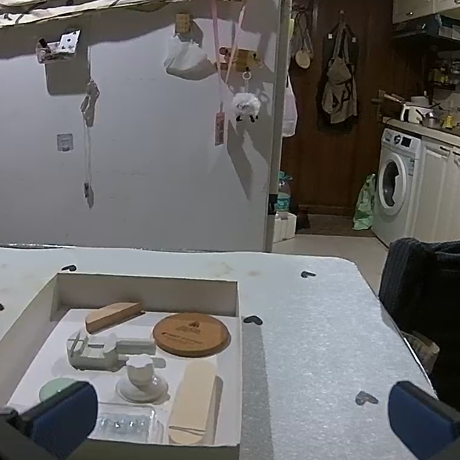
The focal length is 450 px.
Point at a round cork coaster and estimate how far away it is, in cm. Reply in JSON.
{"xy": [194, 335], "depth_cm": 57.6}
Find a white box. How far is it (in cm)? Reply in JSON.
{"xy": [29, 354], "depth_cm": 51.4}
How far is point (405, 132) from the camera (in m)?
2.87
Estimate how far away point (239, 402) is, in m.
0.47
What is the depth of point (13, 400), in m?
0.43
